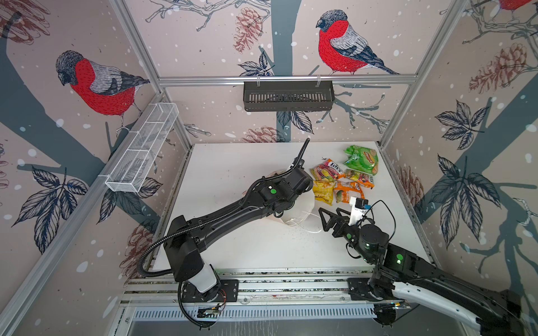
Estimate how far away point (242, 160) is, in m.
1.15
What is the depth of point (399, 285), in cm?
61.9
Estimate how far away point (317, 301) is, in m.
0.73
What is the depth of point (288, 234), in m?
0.88
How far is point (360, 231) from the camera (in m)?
0.55
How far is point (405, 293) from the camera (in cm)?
60.1
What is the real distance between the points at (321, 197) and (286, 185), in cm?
43.8
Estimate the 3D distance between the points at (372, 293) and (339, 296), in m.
0.12
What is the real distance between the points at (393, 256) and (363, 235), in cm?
11.0
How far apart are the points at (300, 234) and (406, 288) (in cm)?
39.8
